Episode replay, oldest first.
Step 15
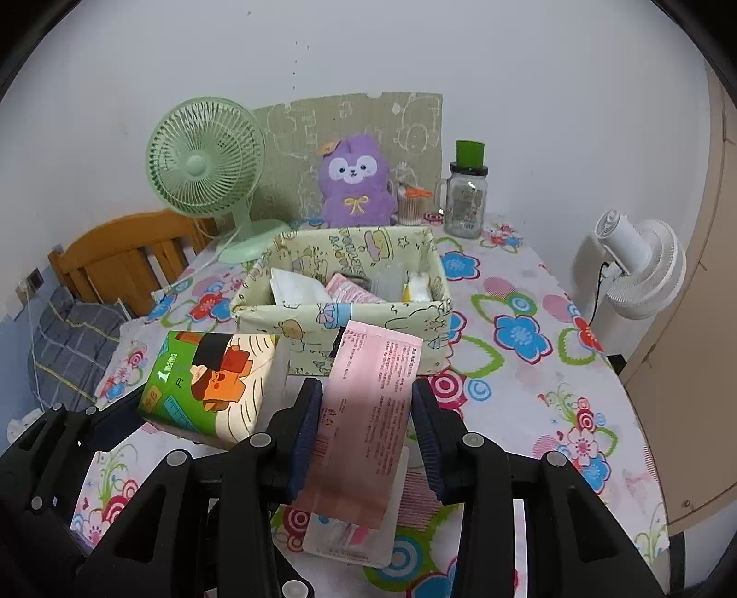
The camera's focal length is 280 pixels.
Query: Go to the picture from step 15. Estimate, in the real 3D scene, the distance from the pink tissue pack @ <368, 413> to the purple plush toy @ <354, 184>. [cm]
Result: ~46.5 centimeters
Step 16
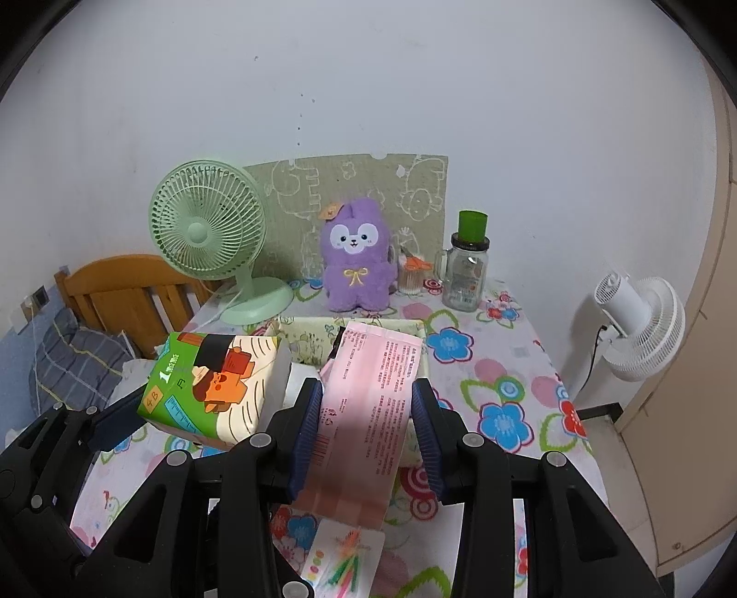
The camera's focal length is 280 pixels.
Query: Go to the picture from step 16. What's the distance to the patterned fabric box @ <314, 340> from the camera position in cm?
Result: ~37.8 centimeters
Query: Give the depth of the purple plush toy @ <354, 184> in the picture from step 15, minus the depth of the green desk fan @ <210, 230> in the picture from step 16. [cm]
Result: 10.5 centimeters
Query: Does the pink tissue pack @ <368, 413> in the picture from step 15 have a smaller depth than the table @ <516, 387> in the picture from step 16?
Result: yes
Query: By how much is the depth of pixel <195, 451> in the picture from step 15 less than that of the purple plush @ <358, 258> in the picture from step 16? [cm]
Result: 28.8 centimeters
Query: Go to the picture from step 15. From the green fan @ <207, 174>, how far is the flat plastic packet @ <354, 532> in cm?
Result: ~49.2 centimeters
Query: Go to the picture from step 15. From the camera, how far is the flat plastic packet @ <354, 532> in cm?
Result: ~17.1 centimeters
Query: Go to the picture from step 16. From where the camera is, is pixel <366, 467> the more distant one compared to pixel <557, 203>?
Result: no
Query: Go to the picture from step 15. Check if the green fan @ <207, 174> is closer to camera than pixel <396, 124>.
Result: yes
